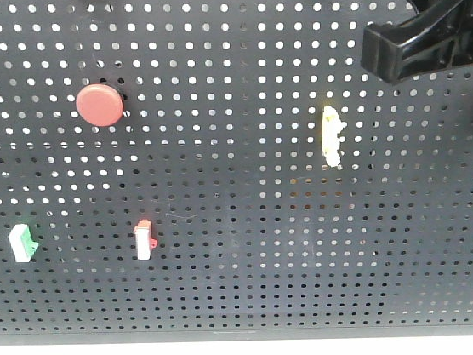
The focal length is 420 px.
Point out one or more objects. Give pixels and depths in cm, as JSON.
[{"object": "black perforated pegboard panel", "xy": [190, 141], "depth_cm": 40.7}, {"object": "large red push button", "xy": [99, 105], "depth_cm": 36.4}]
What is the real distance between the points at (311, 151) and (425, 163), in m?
0.12
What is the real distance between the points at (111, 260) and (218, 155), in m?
0.18
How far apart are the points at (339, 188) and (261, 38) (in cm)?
17.3
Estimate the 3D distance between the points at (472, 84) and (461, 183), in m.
0.11
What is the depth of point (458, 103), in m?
0.40
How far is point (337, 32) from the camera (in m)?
0.37
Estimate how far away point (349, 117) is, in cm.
40.2
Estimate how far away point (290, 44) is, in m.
0.37
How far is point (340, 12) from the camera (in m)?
0.36
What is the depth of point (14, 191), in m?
0.43
